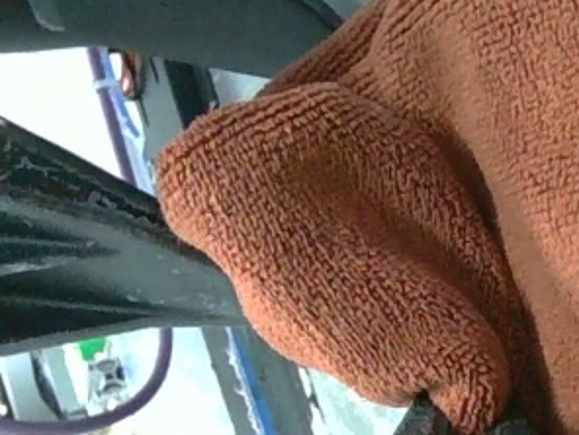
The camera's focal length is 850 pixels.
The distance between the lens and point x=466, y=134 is 13 cm.
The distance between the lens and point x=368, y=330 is 13 cm.
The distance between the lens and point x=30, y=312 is 17 cm.
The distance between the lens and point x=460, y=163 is 13 cm.
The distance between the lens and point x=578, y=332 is 12 cm.
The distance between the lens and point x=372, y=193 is 13 cm.
